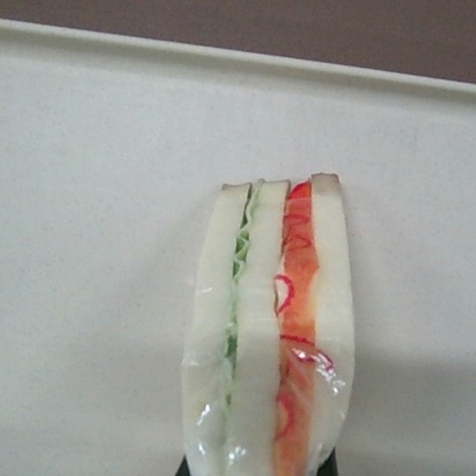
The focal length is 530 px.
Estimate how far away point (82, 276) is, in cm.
20.9
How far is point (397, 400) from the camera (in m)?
0.220
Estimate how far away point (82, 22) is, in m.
0.204
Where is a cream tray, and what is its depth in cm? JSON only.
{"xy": [27, 263], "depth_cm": 20.7}
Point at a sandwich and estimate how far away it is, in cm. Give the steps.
Location: (270, 360)
Edges: (182, 396), (349, 396)
Span in the image = 349 - 182 = 167 px
Physical span: about 4.3 cm
Depth = focal length * physical span / span in the image = 530 * 4.3 / 167 = 13.6 cm
